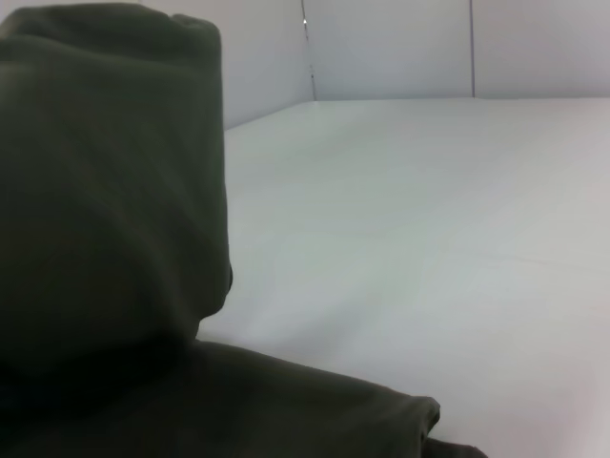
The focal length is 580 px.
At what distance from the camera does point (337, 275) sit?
0.477 meters

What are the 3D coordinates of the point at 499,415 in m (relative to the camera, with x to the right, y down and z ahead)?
(0.097, 0.094, 0.298)

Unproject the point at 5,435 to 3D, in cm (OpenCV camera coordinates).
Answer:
(-17.3, 11.5, 32.9)

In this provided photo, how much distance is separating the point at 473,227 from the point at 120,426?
0.341 m

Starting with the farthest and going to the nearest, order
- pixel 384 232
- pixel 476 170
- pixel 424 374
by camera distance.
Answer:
pixel 476 170
pixel 384 232
pixel 424 374

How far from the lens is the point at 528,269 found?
437 mm

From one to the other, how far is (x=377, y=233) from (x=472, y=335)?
194 millimetres

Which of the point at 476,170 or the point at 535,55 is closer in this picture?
the point at 476,170

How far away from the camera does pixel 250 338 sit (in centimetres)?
40.2

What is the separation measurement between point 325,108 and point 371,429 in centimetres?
96.6

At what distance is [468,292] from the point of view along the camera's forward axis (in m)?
0.418

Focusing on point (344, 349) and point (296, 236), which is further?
point (296, 236)

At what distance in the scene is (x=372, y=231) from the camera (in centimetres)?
55.4

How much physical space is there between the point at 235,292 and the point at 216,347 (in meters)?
0.092

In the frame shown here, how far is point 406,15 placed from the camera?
1.076 metres

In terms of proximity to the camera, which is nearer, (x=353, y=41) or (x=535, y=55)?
(x=535, y=55)

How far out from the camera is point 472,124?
2.876 feet

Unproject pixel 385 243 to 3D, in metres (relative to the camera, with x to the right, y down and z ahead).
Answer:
(0.068, 0.011, 0.520)

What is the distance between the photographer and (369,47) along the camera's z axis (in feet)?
3.797

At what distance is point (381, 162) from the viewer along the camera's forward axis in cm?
76.6

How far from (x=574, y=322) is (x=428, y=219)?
21.1cm

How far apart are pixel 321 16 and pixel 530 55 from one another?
454 mm

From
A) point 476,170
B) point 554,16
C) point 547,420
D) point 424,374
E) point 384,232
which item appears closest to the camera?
point 547,420
